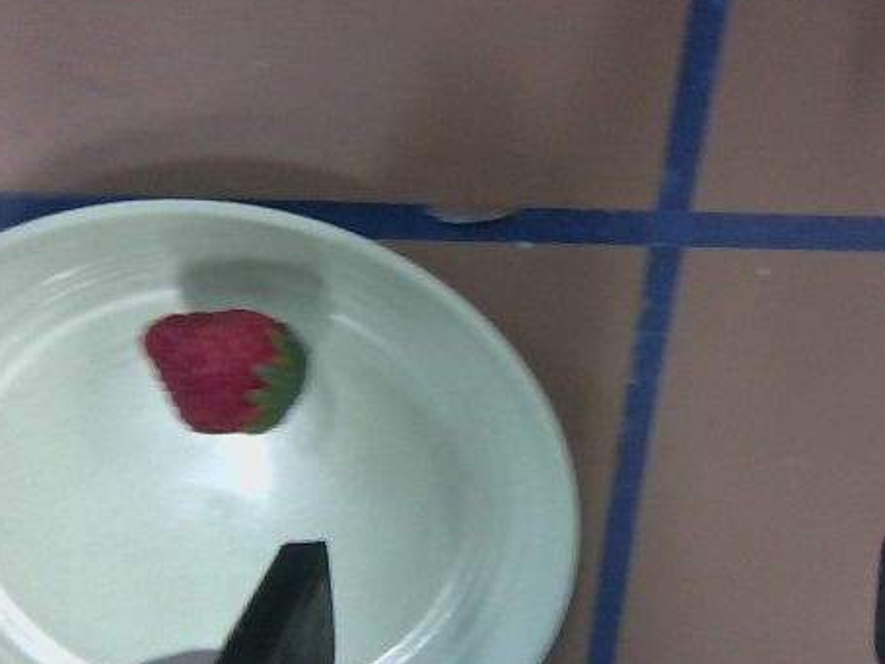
how far from the strawberry located at 230,365 are the gripper tips right now
Use centimetres.
10.5 cm
For the plate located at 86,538, what's the left/right correction for the gripper in centimetres?
13.8 cm left
Distance the end effector must still advance to come level with the plate in centimetres?
8.4 cm
